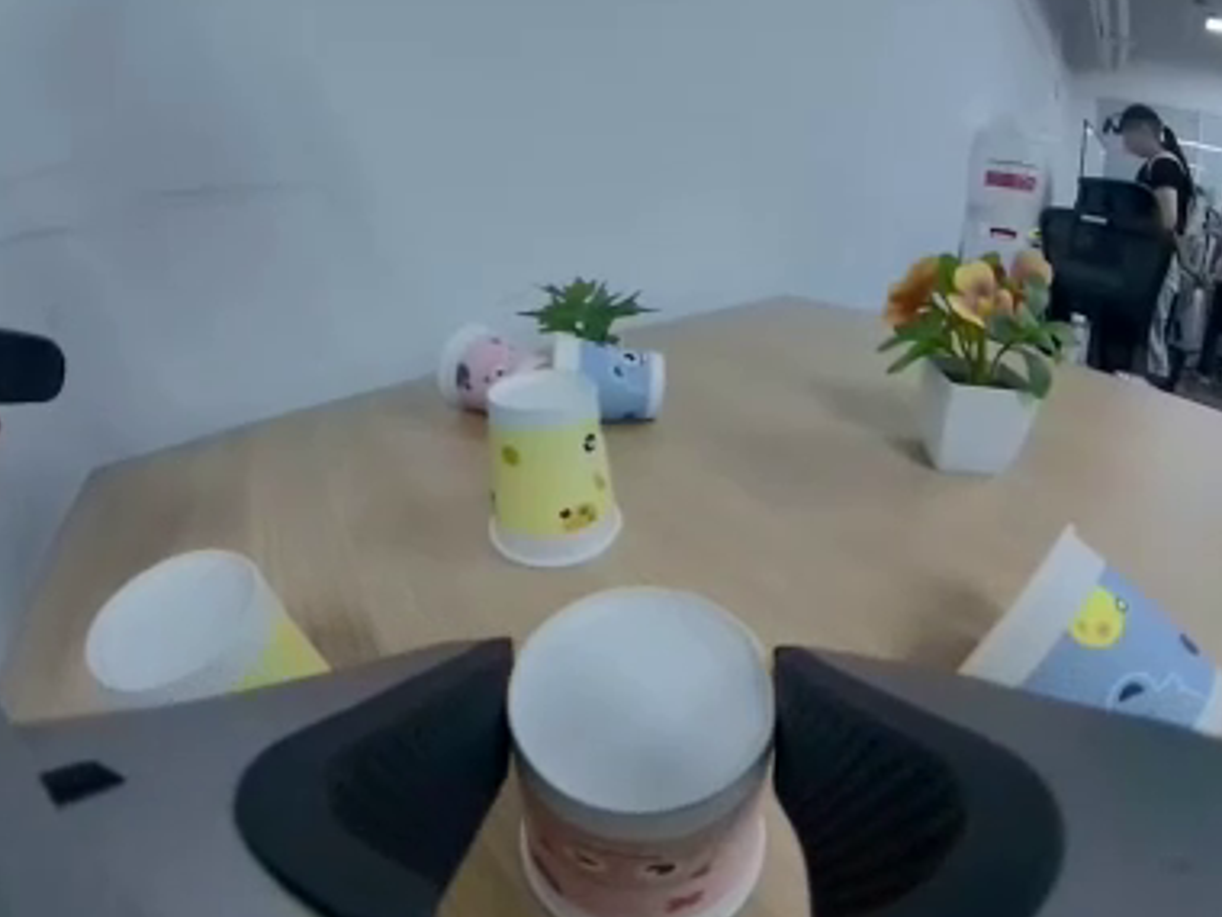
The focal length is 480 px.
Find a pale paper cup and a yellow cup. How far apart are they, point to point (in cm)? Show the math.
Pale paper cup: pixel (641, 696), depth ≈ 8.8 cm
Yellow cup: pixel (548, 448), depth ≈ 22.0 cm
Offset across the image ≈ 5.6 cm
Depth offset = 22.0 − 8.8 = 13.2 cm
Straight-line distance = √(offset across the image² + depth offset²) = √(5.6² + 13.2²) = 14.3 cm
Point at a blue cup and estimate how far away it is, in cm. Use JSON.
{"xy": [625, 374], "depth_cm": 35.9}
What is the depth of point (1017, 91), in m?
1.888
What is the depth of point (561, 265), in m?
0.611
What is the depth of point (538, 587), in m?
0.225
